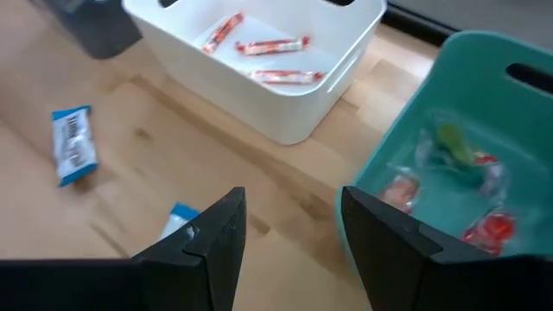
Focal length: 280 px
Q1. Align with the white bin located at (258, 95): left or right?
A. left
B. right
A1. A

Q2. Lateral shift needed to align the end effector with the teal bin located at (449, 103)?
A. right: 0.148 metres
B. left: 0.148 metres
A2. A

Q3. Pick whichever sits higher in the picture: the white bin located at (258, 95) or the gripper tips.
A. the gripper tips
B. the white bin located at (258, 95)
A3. B

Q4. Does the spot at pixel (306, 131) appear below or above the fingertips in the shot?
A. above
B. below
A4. A

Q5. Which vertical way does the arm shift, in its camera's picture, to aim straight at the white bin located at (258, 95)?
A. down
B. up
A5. B

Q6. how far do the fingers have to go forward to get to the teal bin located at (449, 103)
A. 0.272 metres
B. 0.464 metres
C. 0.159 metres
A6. C

